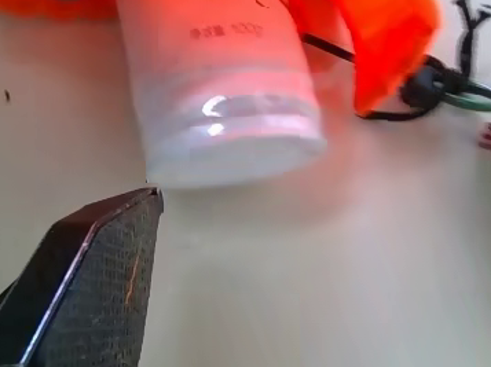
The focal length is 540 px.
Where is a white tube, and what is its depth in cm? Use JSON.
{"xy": [220, 80], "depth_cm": 12.4}
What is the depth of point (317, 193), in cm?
14.6
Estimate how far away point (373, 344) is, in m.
0.127
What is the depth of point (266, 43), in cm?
13.2
